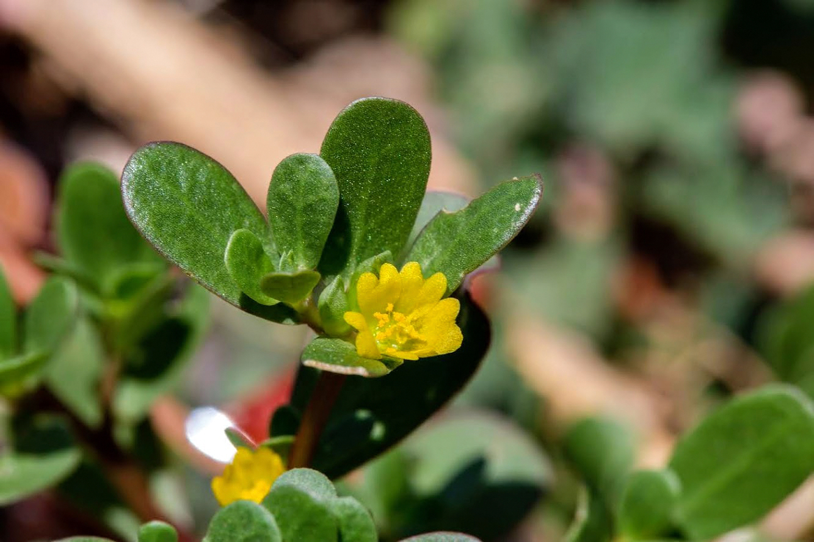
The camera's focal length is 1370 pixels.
[request] Please work out how wide the oval leaf near (375,179) is. Give it in centimeters.
[reply] approximately 0.8 cm
